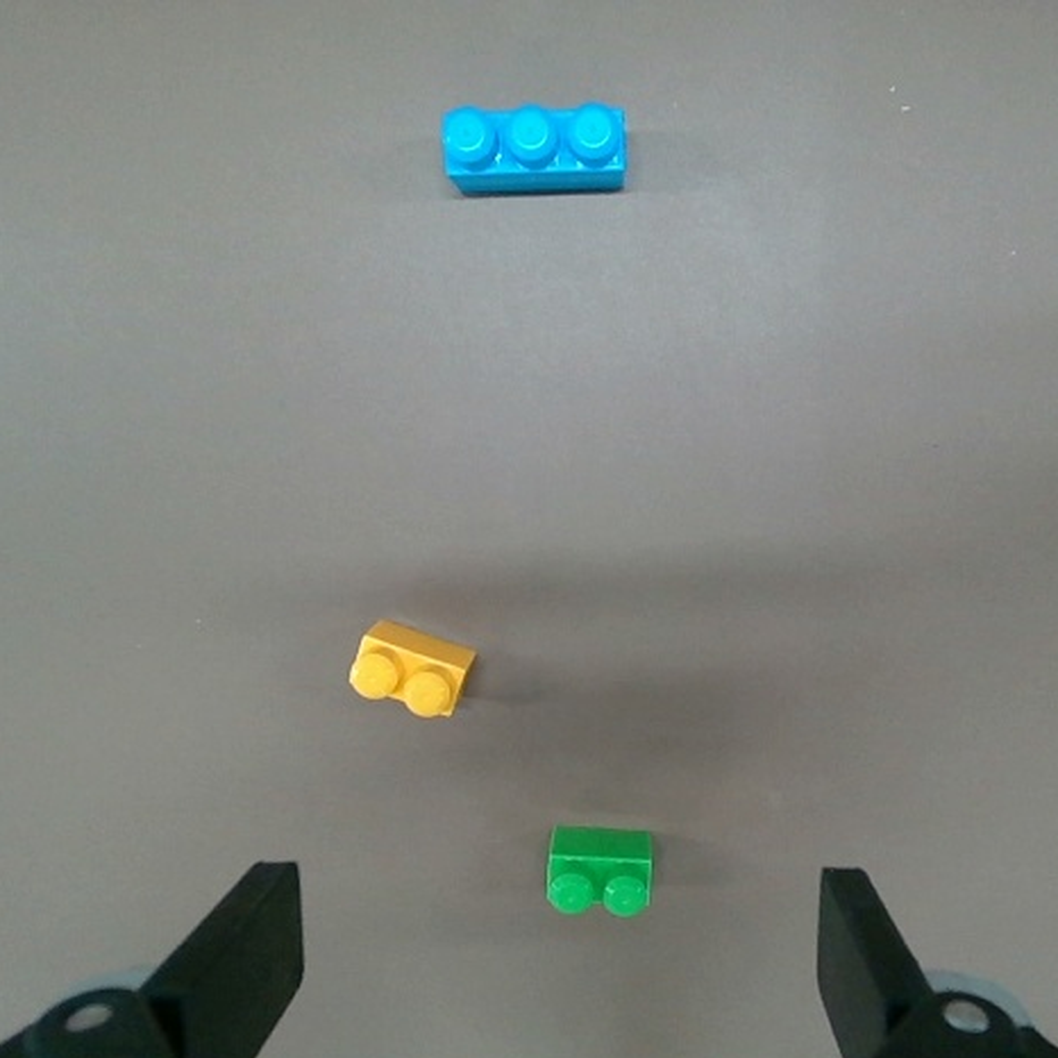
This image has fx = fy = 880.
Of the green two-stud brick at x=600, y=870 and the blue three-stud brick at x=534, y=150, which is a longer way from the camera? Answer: Looks like the green two-stud brick.
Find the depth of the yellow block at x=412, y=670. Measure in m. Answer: Roughly 0.501 m from the viewpoint.
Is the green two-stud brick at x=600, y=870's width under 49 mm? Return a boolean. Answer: False
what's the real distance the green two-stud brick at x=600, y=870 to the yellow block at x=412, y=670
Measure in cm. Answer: My estimate is 16.5 cm.
